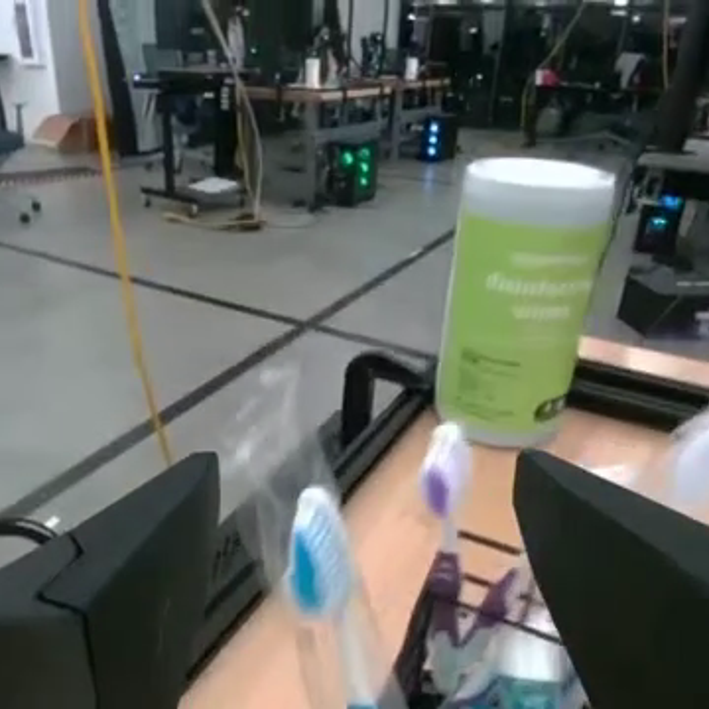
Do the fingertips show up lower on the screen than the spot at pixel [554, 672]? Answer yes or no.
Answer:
No.
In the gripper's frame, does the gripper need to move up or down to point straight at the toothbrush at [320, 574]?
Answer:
You'd move down.
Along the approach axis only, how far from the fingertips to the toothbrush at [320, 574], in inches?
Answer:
0.8 in in the pointing direction.
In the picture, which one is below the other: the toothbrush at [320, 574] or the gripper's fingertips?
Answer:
In the picture, the toothbrush at [320, 574] is below the gripper's fingertips.
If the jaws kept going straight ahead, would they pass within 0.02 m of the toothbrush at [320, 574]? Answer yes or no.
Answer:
no
